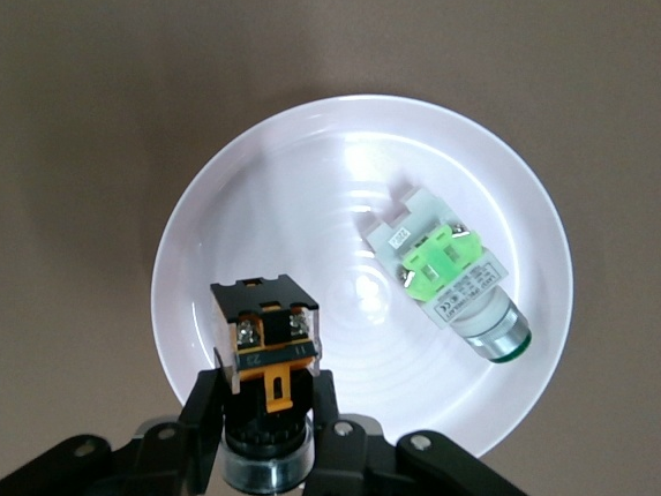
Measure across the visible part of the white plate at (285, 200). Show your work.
Physical size ≈ 17.7 cm
Edges: (167, 226), (572, 302)
Apparent size = sqrt((572 - 167)^2 + (302 - 226)^2) = 412 px
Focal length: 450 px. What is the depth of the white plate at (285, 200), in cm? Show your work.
Depth = focal length * physical size / apparent size = 450 * 17.7 / 412 = 19.3 cm
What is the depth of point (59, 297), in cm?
20.9
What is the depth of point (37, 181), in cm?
19.9
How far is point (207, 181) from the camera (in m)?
0.185
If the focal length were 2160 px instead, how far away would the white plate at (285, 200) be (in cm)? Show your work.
Depth = focal length * physical size / apparent size = 2160 * 17.7 / 412 = 92.8 cm
